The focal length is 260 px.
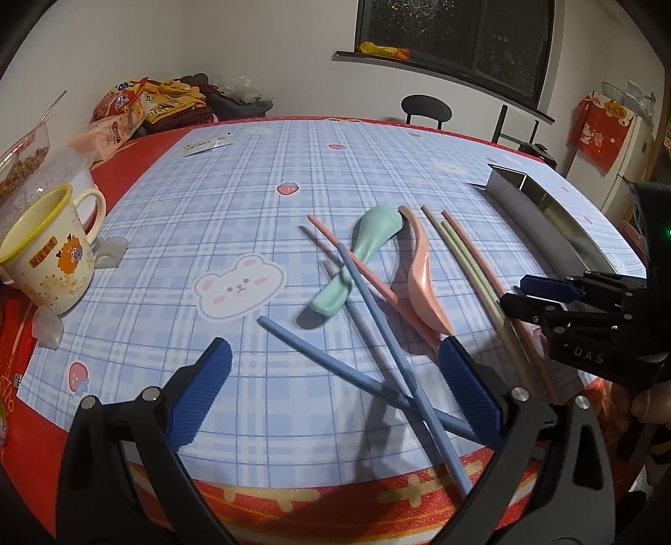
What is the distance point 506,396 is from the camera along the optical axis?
0.061 m

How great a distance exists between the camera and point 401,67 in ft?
3.192

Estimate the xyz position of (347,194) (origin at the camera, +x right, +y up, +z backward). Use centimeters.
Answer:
(1.3, 8.1, -27.3)

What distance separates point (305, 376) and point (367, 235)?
0.120m

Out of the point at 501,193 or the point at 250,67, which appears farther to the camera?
the point at 250,67

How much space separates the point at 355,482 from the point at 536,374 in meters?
0.147

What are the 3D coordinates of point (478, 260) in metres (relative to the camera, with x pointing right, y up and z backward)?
(0.130, 0.008, -0.210)

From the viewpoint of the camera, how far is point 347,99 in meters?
1.084

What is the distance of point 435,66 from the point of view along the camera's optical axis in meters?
1.024

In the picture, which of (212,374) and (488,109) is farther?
(488,109)

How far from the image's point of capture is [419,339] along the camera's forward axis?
0.156 metres

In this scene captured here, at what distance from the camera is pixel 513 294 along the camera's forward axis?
0.163m

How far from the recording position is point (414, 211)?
10.34 inches

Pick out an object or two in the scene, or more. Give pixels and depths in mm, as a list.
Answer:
- blue chopsticks [378, 319]: 154 mm

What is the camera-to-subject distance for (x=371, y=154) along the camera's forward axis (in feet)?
1.211

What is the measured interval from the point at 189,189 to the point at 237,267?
0.533ft

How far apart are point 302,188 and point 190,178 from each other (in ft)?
0.521

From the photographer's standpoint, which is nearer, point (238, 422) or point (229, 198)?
point (238, 422)
